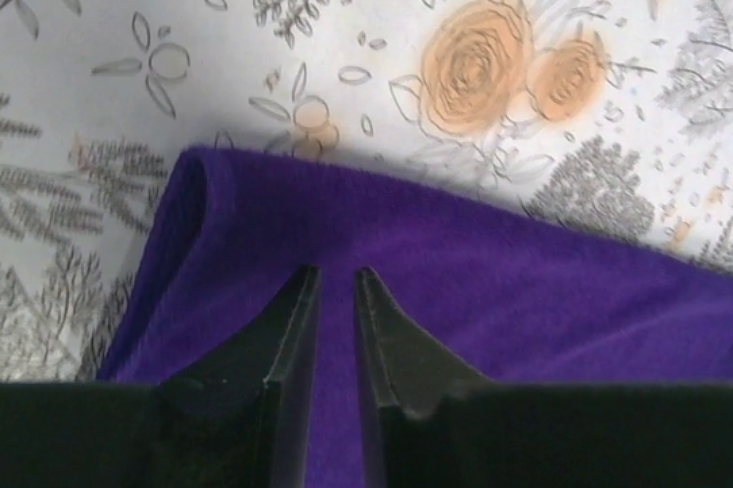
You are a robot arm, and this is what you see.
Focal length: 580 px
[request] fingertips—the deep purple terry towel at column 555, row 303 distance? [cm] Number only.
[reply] 12.4
